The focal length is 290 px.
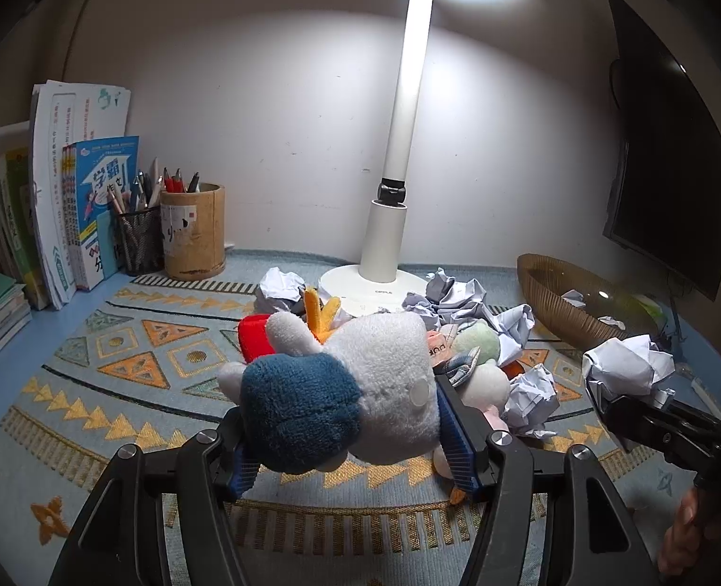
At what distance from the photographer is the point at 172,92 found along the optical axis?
1.002ft

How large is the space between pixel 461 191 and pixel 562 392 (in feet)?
1.032

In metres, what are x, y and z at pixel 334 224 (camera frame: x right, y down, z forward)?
(-0.038, -0.102, 0.426)

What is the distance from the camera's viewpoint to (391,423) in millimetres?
76

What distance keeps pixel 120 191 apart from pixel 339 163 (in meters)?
0.350

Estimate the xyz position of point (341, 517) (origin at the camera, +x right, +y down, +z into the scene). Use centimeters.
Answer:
(-1.0, 12.7, 12.9)

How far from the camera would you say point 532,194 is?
411 mm

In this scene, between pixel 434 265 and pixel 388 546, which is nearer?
pixel 388 546

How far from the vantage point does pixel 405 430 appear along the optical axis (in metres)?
0.077

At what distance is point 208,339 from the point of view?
0.826 ft

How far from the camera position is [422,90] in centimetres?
33.8

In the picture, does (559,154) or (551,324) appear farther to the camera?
(559,154)

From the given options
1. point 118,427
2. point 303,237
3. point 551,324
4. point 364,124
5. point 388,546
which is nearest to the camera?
point 388,546

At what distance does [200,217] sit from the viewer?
31.9 centimetres

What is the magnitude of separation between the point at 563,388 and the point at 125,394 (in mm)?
432

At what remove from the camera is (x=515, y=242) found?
447 millimetres

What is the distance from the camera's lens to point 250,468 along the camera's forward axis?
0.068 meters

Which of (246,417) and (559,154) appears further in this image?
(559,154)

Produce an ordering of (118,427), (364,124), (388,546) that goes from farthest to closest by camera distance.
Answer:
(364,124) > (118,427) > (388,546)

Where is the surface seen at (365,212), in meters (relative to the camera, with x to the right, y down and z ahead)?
(0.008, -0.119, 0.419)

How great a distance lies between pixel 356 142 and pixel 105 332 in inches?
15.75

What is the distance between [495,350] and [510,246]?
0.342 meters

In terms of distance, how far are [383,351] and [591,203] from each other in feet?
1.933
